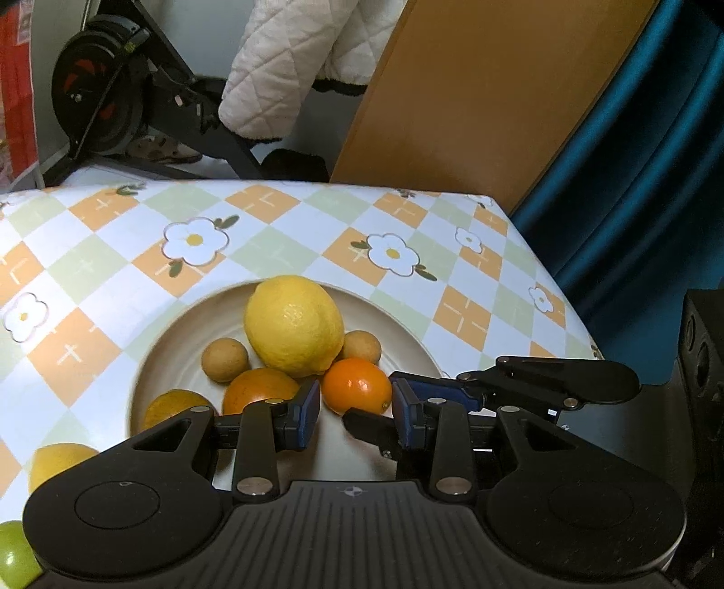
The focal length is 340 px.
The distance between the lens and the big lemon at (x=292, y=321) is 175 mm.
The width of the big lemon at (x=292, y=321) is 58 mm.
